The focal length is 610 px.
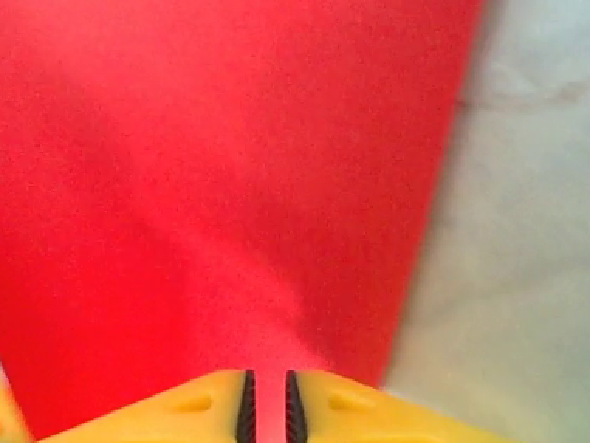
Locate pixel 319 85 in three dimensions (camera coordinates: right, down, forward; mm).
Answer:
(3, -17, 76)

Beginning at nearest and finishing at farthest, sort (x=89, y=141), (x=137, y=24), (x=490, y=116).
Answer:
(x=490, y=116) → (x=137, y=24) → (x=89, y=141)

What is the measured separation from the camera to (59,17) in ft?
0.338

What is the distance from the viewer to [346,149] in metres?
0.078

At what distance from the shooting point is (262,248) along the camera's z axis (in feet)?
0.325

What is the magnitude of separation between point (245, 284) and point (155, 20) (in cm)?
4.6

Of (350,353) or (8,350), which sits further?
(8,350)

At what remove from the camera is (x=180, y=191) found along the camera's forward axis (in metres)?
0.105

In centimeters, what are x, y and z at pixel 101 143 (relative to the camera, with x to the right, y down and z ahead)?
(-3.6, -1.5, 11.1)

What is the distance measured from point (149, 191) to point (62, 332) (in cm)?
3.8

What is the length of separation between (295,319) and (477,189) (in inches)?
1.75

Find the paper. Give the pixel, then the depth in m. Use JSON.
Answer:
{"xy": [237, 76], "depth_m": 0.083}

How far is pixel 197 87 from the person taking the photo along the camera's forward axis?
8.9 centimetres

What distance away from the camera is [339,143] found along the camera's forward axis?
3.08 inches

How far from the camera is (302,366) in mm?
108

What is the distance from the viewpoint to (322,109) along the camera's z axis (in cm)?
7.7

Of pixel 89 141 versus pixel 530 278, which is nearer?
pixel 530 278

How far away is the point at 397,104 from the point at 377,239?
0.067 ft
